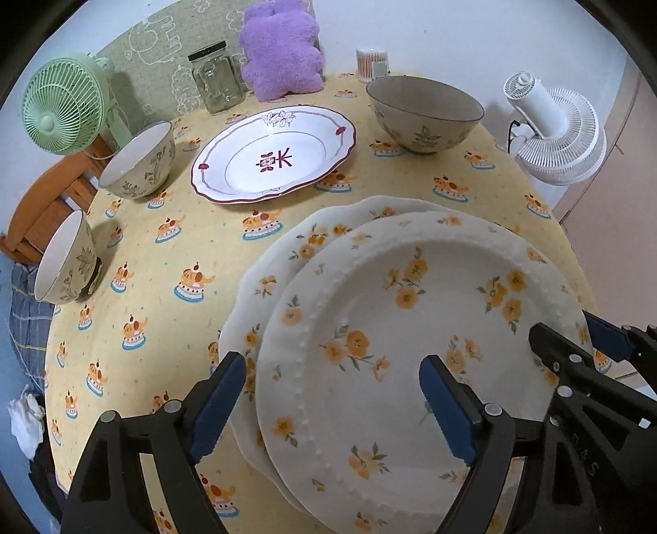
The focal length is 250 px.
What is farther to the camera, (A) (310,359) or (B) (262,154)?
(B) (262,154)

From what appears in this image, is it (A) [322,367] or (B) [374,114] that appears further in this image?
(B) [374,114]

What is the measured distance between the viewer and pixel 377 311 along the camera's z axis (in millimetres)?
140

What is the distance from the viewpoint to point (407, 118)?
0.583 ft

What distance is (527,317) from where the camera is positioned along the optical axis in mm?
125

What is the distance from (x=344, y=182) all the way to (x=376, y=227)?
0.106 meters

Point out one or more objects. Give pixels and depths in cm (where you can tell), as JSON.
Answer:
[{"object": "glass jar", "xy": [215, 82]}, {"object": "yellow tablecloth", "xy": [164, 254], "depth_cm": 21.7}, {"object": "purple plush", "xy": [281, 49]}, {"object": "green fan", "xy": [61, 107]}, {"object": "large bowl", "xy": [425, 113]}, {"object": "swab cup", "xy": [371, 63]}]

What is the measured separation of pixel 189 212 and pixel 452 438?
29.4cm

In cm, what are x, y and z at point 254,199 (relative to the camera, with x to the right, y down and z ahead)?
(-6.2, -7.1, 18.8)

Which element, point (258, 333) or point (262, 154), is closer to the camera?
point (258, 333)

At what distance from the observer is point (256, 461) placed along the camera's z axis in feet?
0.335

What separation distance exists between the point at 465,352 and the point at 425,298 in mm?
43

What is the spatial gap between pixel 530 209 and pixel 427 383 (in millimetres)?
243

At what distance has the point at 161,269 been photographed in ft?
0.689

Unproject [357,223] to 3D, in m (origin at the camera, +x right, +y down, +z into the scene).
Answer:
(0.018, -0.044, 0.171)

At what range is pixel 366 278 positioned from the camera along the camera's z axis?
0.135m

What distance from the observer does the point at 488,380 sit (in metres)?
0.127

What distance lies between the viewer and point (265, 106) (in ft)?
1.090
